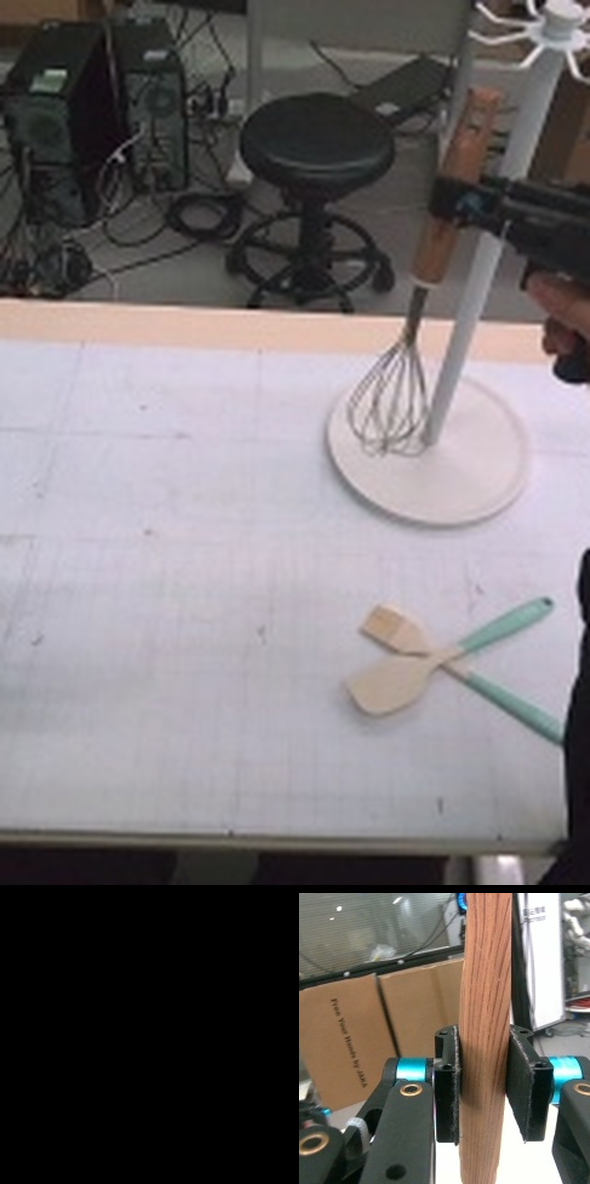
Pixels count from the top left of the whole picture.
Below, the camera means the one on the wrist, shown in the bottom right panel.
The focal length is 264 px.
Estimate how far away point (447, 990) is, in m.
2.005
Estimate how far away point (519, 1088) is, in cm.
8.6
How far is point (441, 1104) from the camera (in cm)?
8.1
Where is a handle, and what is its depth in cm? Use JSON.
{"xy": [486, 984], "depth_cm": 8.8}
